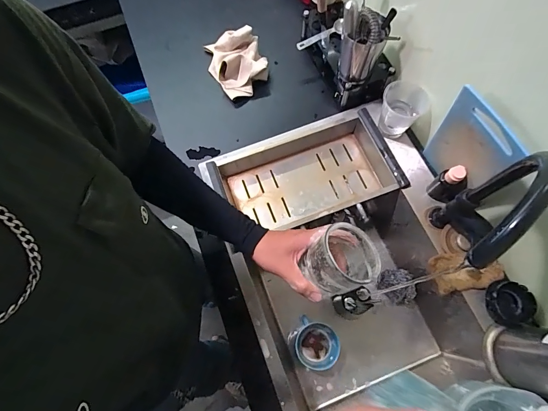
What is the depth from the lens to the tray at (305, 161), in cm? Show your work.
Edges: (223, 197), (386, 140)
Actual span across the view ≈ 38.1 cm
Span in the image = √((386 − 223)² + (197 − 140)²) = 173 px
Focal length ≈ 310 px
Depth = focal length × actual span / span in the image = 310 × 38.1 / 173 = 68.3 cm
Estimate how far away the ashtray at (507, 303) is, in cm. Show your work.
Edges: (485, 304), (537, 304)
Actual span across the view ≈ 9.1 cm
Span in the image = 537 − 485 = 52 px
Depth = focal length × actual span / span in the image = 310 × 9.1 / 52 = 54.2 cm
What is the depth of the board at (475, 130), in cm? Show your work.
Edges: (462, 87), (527, 154)
Actual span across the view ≈ 16.4 cm
Span in the image = √((527 − 462)² + (154 − 87)²) = 93 px
Depth = focal length × actual span / span in the image = 310 × 16.4 / 93 = 54.7 cm
